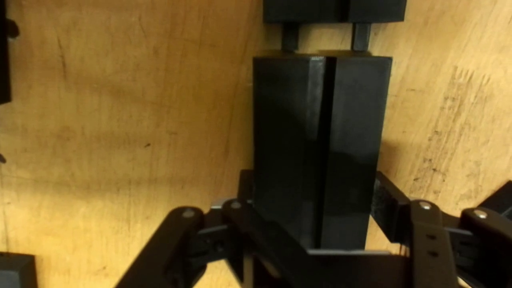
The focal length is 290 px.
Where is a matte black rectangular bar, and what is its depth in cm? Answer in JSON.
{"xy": [363, 71], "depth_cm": 12.8}
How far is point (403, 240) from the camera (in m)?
0.126
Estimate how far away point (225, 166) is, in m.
0.169
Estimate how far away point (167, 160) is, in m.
0.167
